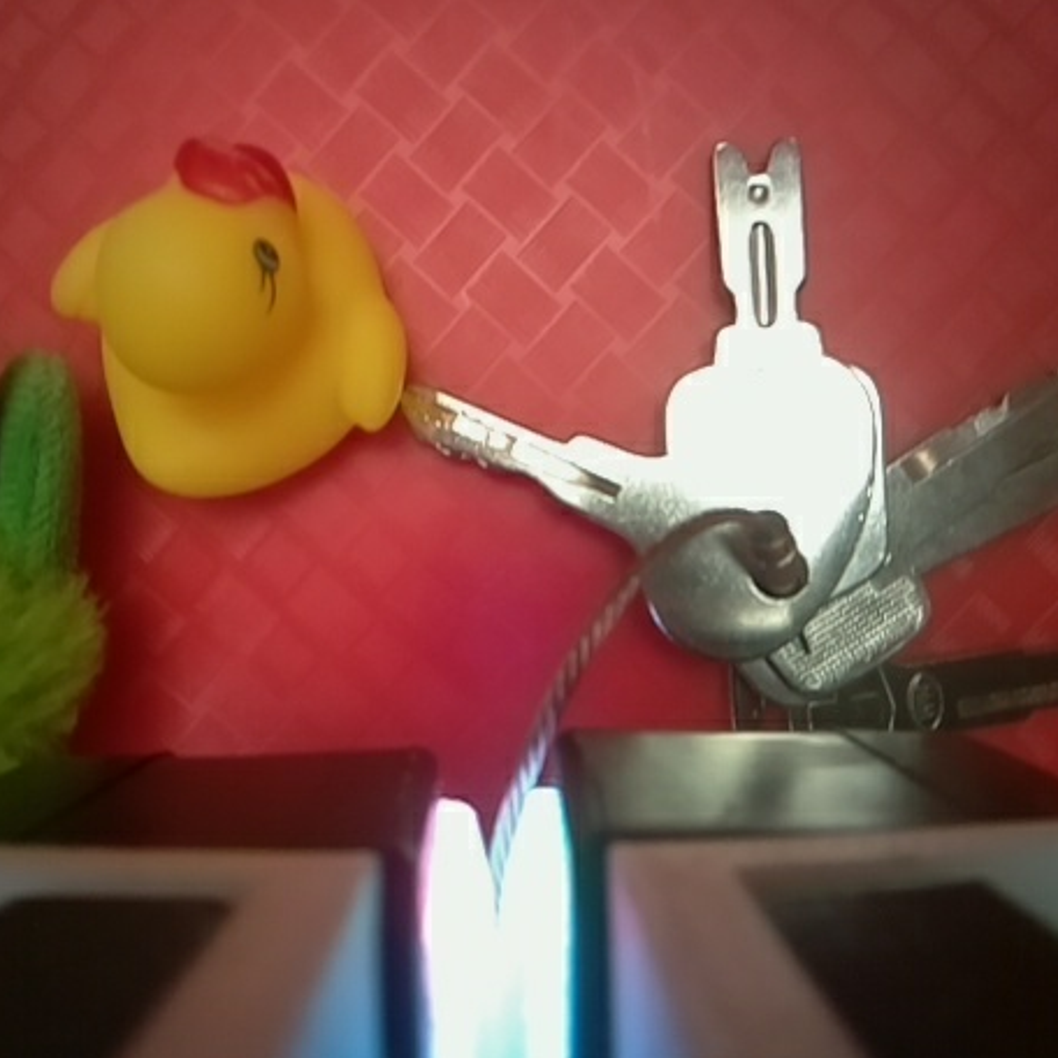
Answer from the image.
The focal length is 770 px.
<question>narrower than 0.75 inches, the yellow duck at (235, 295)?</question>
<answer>no</answer>
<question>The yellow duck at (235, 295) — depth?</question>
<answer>The distance from the camera to the yellow duck at (235, 295) is 63 millimetres.</answer>
